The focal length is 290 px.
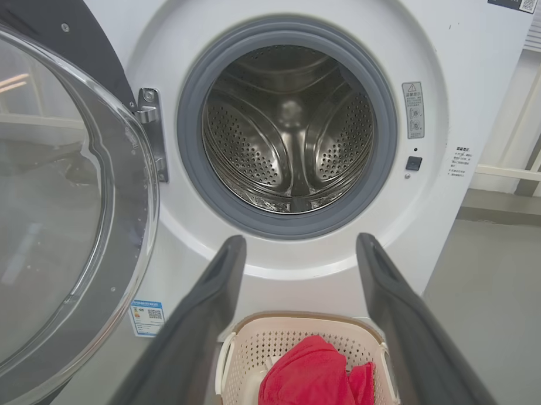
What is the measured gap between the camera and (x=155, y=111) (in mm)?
452

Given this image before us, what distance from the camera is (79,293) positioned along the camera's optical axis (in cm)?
34.6

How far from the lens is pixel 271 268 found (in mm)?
567

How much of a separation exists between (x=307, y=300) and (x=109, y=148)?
0.437 metres

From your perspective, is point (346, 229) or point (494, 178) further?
point (494, 178)

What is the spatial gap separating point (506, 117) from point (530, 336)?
1080mm

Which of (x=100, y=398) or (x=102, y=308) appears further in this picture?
(x=100, y=398)

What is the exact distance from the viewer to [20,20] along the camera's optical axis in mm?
254

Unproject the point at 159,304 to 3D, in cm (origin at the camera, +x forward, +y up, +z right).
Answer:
(61.4, -21.6, -23.2)

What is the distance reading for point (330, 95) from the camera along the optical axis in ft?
2.380

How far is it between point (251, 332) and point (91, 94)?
0.491m

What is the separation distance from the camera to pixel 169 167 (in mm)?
498

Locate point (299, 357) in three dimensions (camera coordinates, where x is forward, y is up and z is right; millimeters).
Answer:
(536, -305, 57)

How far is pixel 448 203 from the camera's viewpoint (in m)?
0.461

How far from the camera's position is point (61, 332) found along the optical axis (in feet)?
1.020

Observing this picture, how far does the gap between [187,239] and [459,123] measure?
0.495m

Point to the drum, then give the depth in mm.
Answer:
(288,127), 827 mm
